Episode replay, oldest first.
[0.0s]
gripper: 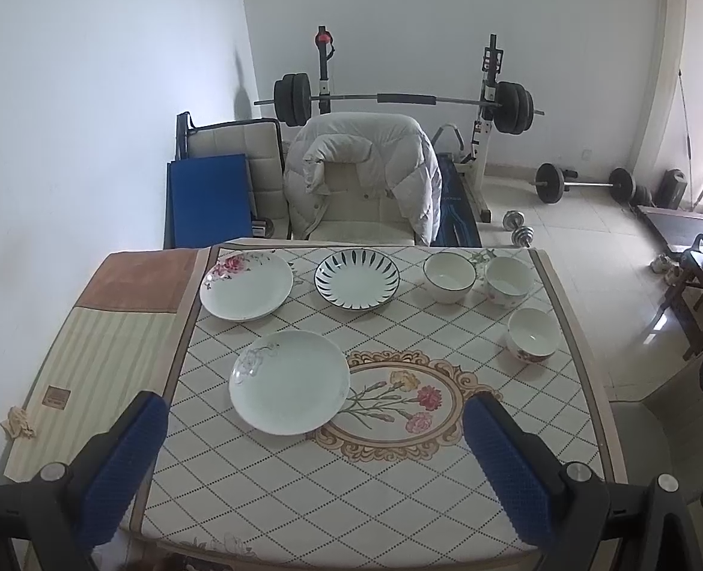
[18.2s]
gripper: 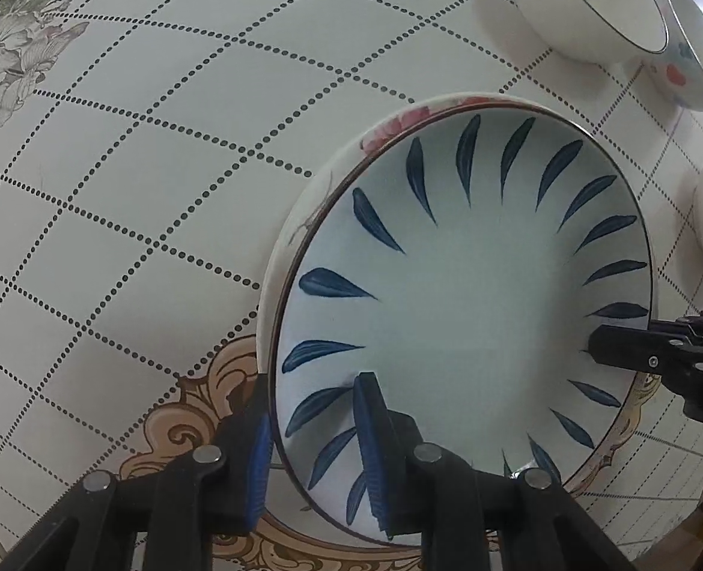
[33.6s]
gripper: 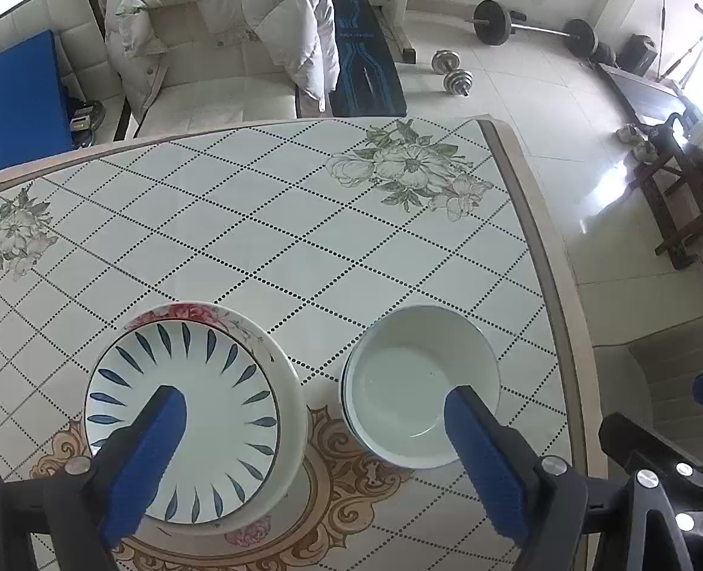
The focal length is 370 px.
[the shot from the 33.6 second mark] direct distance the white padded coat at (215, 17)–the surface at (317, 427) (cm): 88.2
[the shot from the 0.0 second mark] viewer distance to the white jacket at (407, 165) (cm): 125.0
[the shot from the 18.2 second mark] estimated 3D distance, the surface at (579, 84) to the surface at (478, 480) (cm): 23.7
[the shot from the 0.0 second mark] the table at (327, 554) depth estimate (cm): 42.3
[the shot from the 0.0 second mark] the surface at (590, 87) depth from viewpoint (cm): 196.7
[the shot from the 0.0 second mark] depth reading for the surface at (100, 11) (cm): 64.0
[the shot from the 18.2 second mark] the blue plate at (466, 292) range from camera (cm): 14.5
